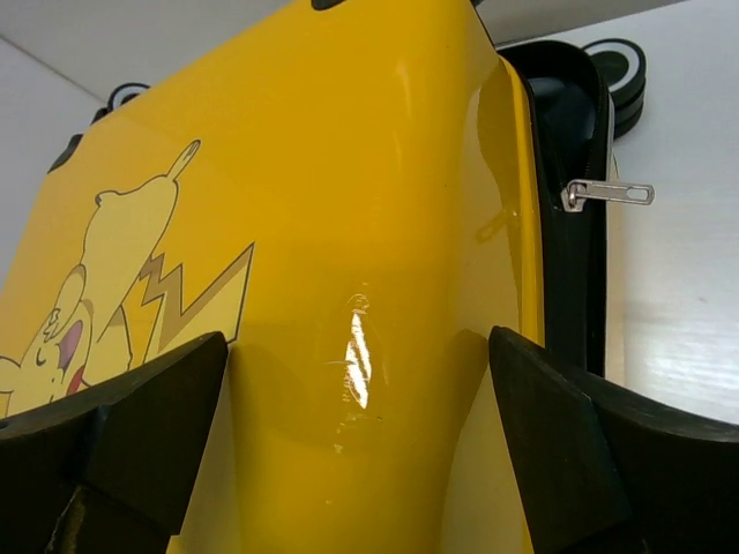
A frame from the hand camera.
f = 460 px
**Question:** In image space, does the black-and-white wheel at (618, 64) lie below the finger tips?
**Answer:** no

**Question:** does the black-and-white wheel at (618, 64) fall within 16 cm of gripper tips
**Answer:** no

